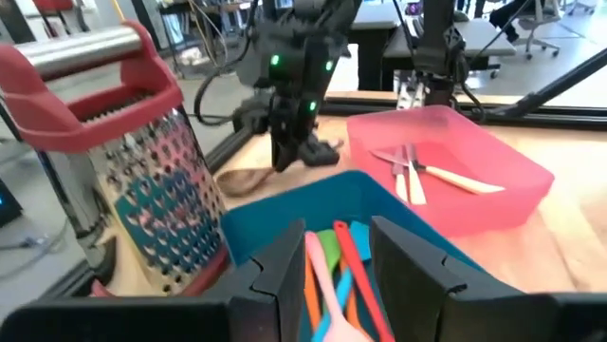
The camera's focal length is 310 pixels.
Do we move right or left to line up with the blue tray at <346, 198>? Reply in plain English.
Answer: Right!
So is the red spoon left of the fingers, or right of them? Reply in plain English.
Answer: Hmm, right.
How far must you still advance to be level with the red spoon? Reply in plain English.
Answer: The red spoon: 0.220 m.
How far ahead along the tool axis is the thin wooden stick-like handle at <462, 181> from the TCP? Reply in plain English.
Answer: The thin wooden stick-like handle at <462, 181>: 0.310 m.
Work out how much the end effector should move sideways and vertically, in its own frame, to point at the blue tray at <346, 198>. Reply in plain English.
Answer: Shift 0.040 m right and 0.104 m down.
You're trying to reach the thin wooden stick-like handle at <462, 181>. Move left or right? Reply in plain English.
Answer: Should be right.
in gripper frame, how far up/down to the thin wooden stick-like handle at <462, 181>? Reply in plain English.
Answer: It's 0.104 m down.
